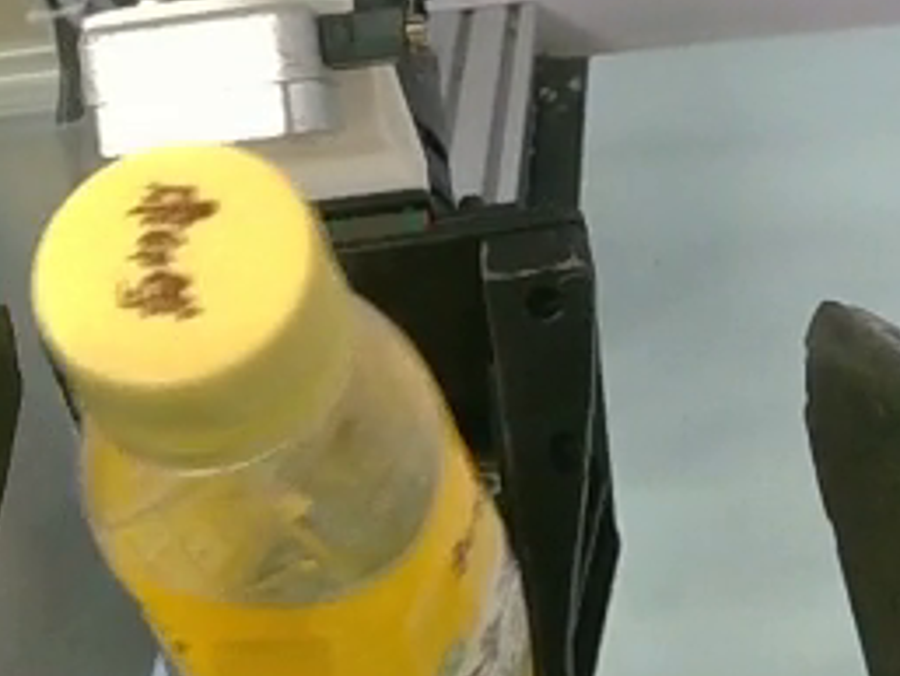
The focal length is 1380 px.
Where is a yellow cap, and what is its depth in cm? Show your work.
Location: (187, 292)
Endpoints: (129, 160), (255, 448)
Apparent span = sqrt((255 - 129)^2 + (448 - 160)^2) = 314 px
Physical span: about 3.3 cm
Distance from the camera = focal length * physical span / apparent span = 1380 * 3.3 / 314 = 14.5 cm
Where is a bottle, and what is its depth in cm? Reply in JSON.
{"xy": [288, 509], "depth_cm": 16.1}
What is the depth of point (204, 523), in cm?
16.0
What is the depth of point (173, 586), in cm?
17.1
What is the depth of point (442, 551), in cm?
18.5
